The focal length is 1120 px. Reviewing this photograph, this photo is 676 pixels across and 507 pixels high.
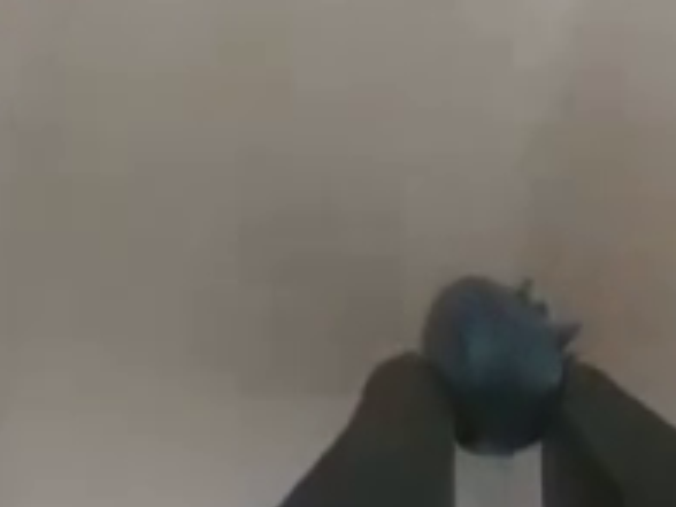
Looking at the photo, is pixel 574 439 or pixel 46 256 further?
pixel 46 256

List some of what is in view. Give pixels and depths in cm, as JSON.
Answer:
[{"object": "dark berry", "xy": [501, 353], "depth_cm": 10.8}]

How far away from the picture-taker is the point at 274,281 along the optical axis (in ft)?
0.383

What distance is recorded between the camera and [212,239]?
11.6cm

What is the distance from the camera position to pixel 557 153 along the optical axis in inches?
4.43

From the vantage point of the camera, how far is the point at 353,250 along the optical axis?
4.55 inches

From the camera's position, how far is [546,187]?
0.372 ft

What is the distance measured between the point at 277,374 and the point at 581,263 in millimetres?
34

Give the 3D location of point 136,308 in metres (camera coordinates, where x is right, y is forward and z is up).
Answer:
(-0.021, 0.119, -0.006)

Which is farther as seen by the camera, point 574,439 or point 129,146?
point 129,146

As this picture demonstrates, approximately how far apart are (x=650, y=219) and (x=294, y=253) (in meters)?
0.037

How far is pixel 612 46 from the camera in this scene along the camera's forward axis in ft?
0.359

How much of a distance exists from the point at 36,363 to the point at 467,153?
51mm

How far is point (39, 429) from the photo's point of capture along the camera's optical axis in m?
0.124

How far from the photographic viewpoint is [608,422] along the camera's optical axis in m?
0.089

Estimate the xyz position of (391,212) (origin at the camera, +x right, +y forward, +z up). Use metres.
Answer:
(0.006, 0.114, 0.004)
